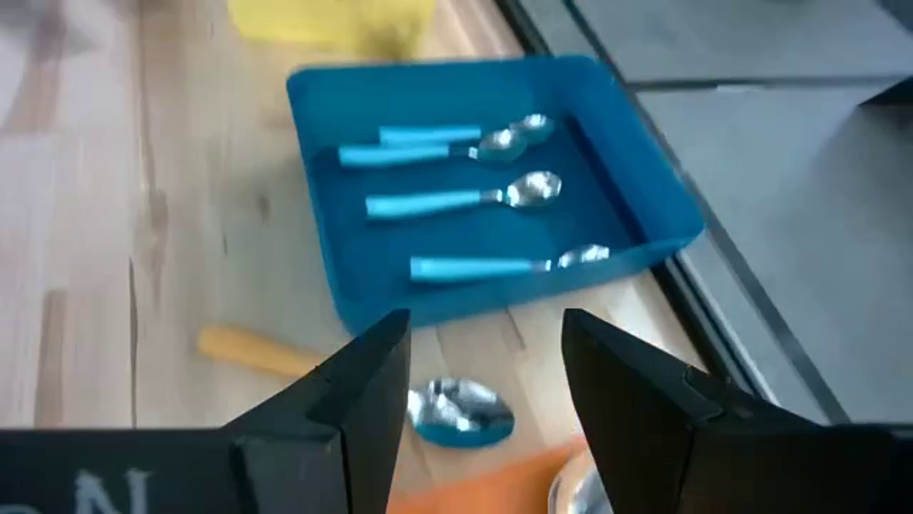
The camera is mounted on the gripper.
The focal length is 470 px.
Prompt: Could the gripper sweep through the whole left half of the photo and hit the part of the blue bin at x=625, y=207?
Response: no

Prompt: To grab the blue bin at x=625, y=207, should the gripper move toward the right or left side of the image?
Response: right

